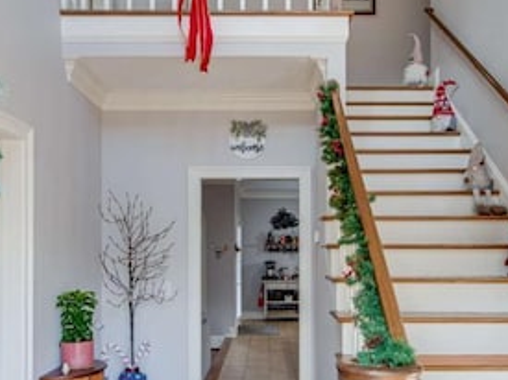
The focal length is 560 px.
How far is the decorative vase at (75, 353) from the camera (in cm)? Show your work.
Edge pixels: (60, 355), (95, 355)
Real span ≈ 21.2 cm
Span in pixels = 95 - 60 = 35 px
Depth = focal length * real span / span in pixels = 560 * 21.2 / 35 = 339.2 cm
